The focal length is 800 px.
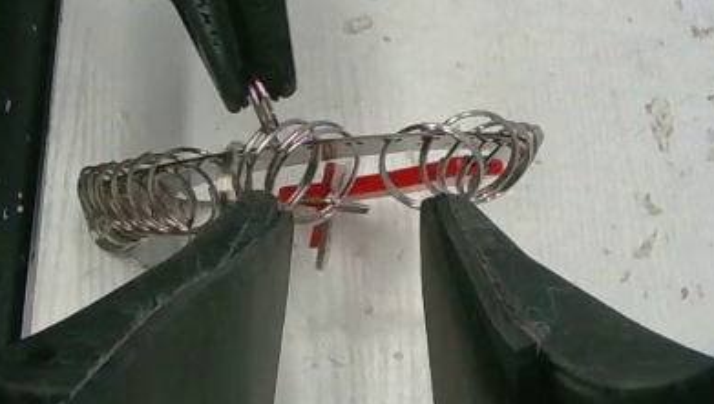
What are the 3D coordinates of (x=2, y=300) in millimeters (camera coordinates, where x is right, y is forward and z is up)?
(-111, 253, -30)

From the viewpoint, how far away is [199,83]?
282mm

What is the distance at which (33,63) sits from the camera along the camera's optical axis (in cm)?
27.5

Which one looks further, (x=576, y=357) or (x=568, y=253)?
(x=568, y=253)

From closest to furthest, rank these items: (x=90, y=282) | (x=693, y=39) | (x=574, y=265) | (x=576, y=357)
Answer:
(x=576, y=357)
(x=90, y=282)
(x=574, y=265)
(x=693, y=39)

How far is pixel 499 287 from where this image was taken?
0.096m

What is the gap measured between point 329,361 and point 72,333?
185 millimetres

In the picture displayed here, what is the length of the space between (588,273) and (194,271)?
0.689ft

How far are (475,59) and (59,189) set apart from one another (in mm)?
157

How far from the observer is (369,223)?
0.910 ft

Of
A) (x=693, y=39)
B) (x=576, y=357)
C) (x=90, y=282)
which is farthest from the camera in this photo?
(x=693, y=39)

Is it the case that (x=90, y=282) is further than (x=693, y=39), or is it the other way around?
(x=693, y=39)

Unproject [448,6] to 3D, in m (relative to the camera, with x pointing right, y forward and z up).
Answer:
(0.036, 0.305, 0.077)

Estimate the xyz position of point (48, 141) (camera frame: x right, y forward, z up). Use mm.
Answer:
(-104, 269, 21)

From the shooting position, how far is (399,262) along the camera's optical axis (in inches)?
10.84

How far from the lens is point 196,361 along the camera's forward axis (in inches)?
3.31

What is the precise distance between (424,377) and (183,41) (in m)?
0.144

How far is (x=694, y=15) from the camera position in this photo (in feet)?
1.054

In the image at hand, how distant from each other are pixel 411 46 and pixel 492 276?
0.210 meters

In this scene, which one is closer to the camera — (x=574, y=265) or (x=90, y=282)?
(x=90, y=282)

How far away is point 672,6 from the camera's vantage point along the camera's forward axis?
1.053 feet

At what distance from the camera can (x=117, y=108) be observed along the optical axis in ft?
0.903

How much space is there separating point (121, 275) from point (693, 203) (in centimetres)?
20.7
